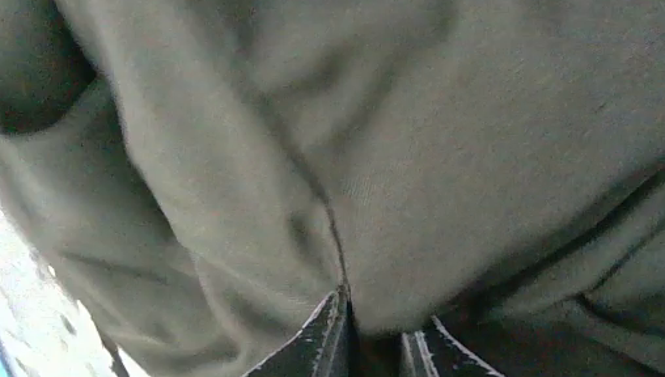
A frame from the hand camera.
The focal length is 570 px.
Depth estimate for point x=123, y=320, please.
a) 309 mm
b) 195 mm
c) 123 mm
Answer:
b) 195 mm
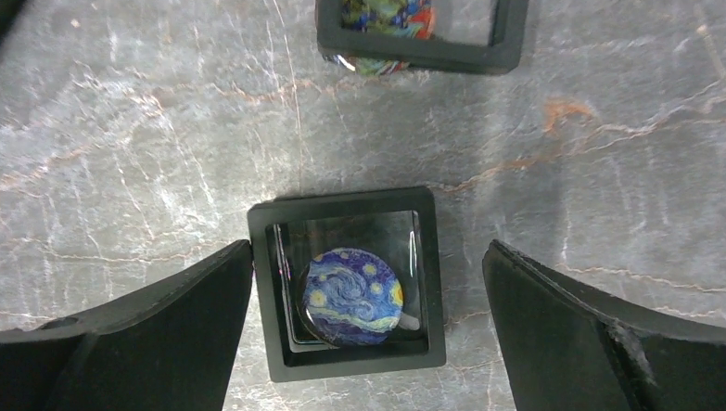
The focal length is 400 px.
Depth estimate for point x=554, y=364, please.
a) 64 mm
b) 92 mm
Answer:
b) 92 mm
